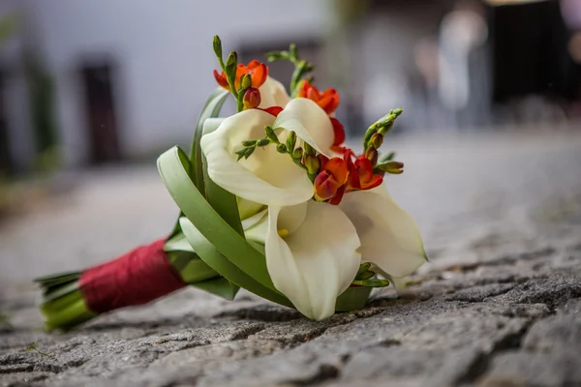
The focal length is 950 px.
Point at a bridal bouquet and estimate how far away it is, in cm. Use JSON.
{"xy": [262, 208], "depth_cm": 70.7}
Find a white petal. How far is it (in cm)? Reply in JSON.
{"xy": [313, 258], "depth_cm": 64.9}
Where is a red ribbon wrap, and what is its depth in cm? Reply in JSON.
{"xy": [130, 280], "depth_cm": 78.4}
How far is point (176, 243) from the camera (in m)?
0.75
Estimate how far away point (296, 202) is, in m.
0.64
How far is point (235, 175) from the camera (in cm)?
63.3
